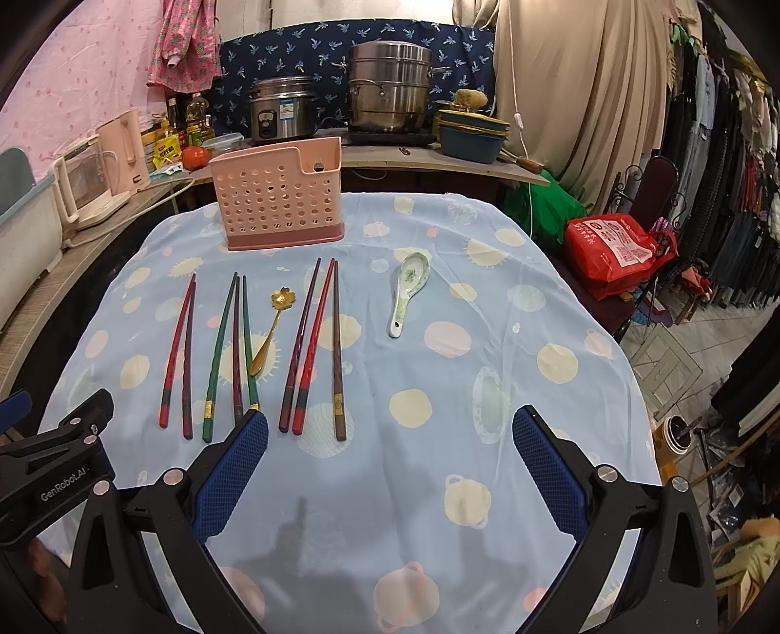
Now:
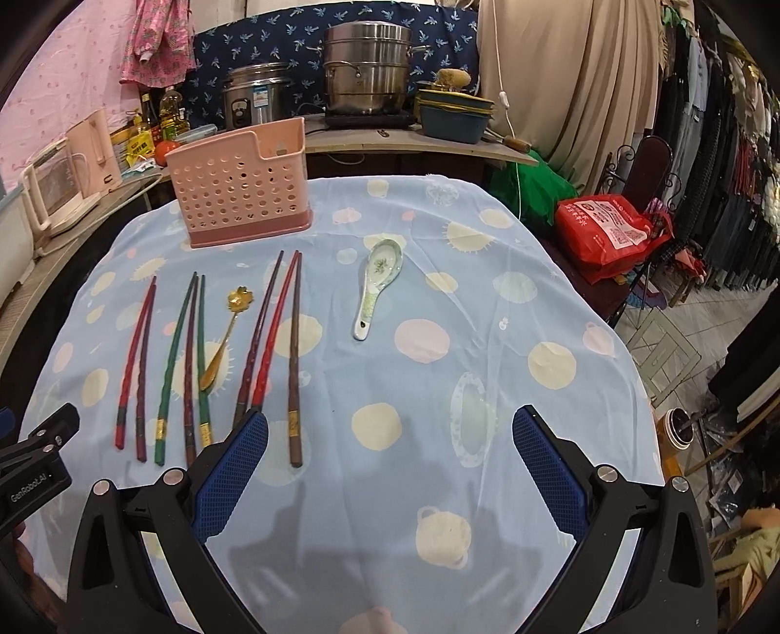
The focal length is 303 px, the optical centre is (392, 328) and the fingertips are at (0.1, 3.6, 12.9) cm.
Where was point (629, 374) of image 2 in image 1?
[625, 375]
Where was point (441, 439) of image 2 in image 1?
[465, 420]
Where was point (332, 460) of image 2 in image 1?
[373, 435]
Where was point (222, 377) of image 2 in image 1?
[269, 365]
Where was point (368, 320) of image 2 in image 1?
[401, 321]
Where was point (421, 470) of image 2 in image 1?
[448, 444]
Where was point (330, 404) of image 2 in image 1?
[370, 389]
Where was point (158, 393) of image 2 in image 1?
[206, 378]
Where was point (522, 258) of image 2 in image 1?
[533, 273]
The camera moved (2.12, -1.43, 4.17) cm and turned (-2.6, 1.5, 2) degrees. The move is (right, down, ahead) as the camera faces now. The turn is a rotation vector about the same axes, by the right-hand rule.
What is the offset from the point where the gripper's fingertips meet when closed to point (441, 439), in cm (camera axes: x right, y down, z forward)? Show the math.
Match in image 1: (465, 420)
Lens distortion: small
Without the rotation = (465, 420) rotated by (2.6, -1.5, -2) degrees = (459, 402)
Parallax in y = 402 - 439 = -37 px
Pixels from centre = 402 - 328 = 74 px
Depth = (focal length * move down - pixels from centre * move ahead) / parallax = (303 * (-1.43) - 74 * 4.17) / (-37) = (-433.29 - 308.58) / (-37) = -741.87 / (-37) = 20.1 cm
Right of the camera: about 3.5 cm
Down from the camera: about 7.8 cm
Offset = (right, down, depth) - fingertips = (3.5, 7.8, 20.1) - (0.1, 3.6, 12.9) = (3.4, 4.2, 7.2) cm
Would the fingertips close on that exact spot? no
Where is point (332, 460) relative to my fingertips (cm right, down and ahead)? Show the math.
Match in image 1: (373, 435)
Lens distortion: too large to triangulate
Depth: about 18.2 cm
Right of the camera: about -3.9 cm
Down from the camera: about 8.7 cm
Offset = (right, down, depth) - fingertips = (-3.9, 8.7, 18.2) - (0.1, 3.6, 12.9) = (-4.0, 5.1, 5.3) cm
Would the fingertips close on that exact spot? no
